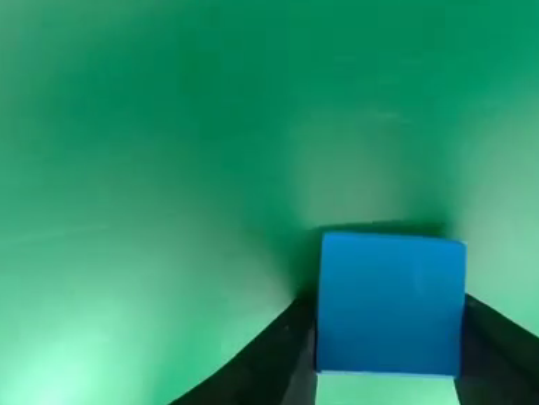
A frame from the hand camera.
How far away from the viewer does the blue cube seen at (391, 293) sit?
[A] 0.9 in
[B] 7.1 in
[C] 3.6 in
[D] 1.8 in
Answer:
[C] 3.6 in
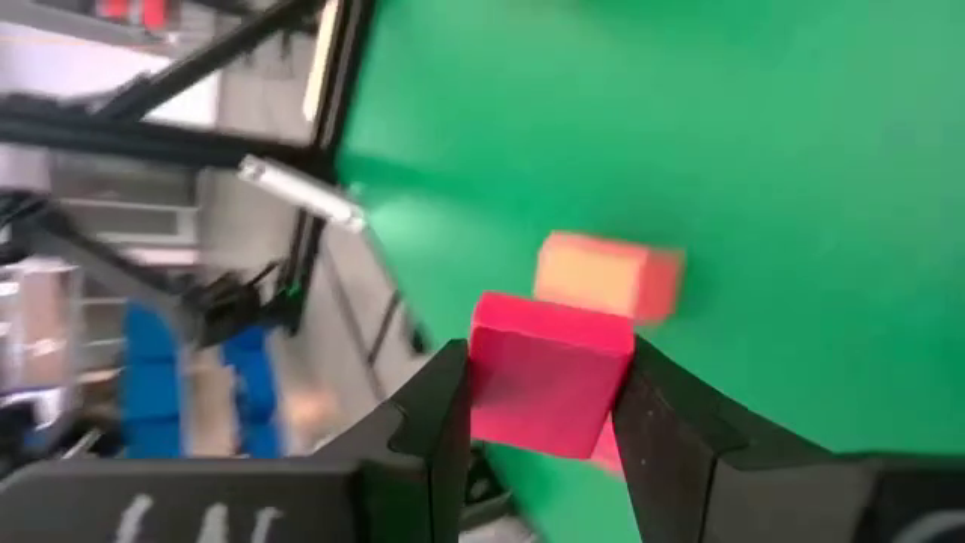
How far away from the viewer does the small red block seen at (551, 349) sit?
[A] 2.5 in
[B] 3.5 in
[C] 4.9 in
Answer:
[B] 3.5 in
